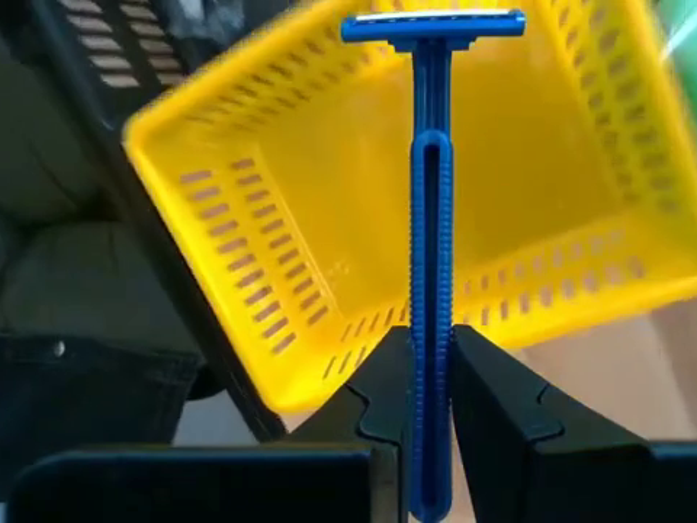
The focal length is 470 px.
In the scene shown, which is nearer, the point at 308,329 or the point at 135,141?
the point at 135,141

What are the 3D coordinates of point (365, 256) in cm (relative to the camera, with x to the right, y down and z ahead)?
(0.8, -0.2, 20.9)

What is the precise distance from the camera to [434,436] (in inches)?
3.79

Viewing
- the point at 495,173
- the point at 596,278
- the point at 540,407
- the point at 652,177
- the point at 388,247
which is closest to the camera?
the point at 540,407

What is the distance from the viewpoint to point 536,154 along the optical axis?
169 mm

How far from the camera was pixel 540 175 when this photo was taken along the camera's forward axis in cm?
17.1

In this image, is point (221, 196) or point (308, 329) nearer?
point (221, 196)

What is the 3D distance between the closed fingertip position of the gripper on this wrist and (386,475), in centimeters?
6.6

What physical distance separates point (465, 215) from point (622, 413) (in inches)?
4.26

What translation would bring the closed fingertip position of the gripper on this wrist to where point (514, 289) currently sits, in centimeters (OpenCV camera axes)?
(4.2, -0.7, 6.5)

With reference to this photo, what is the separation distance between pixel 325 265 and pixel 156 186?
0.259 ft

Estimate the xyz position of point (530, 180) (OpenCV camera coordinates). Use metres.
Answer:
(0.070, -0.031, 0.173)

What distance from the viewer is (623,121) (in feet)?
0.44

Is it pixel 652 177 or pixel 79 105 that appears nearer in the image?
pixel 652 177

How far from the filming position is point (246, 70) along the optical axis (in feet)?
0.48

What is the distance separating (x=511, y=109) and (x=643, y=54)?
59mm

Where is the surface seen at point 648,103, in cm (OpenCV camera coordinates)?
(7.9, -4.2, 11.6)

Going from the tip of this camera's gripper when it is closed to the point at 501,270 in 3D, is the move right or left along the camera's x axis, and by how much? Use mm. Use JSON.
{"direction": "right", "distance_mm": 41}

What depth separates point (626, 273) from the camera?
142 mm

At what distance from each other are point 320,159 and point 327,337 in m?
0.08

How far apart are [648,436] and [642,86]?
0.492 feet

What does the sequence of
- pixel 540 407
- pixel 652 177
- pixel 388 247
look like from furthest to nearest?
pixel 388 247
pixel 652 177
pixel 540 407

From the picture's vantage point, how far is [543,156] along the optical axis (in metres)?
0.17

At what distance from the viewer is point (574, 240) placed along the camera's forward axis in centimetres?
16.9

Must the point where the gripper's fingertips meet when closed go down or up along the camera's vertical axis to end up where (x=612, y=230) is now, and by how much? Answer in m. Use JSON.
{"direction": "up", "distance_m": 0.029}

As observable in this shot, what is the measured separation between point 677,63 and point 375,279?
136mm

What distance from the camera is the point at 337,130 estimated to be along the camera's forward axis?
19.5 centimetres
